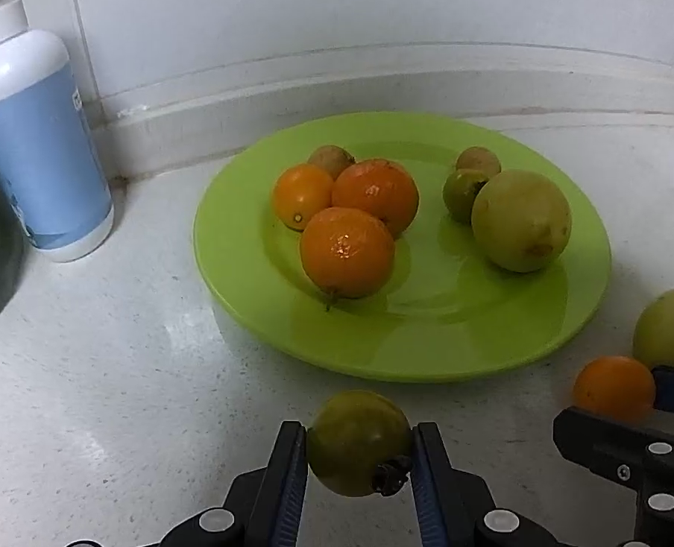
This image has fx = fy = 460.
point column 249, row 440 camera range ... 16.4 centimeters
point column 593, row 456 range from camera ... 11.4 centimeters
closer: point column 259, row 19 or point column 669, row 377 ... point column 669, row 377
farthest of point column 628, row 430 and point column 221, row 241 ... point column 221, row 241
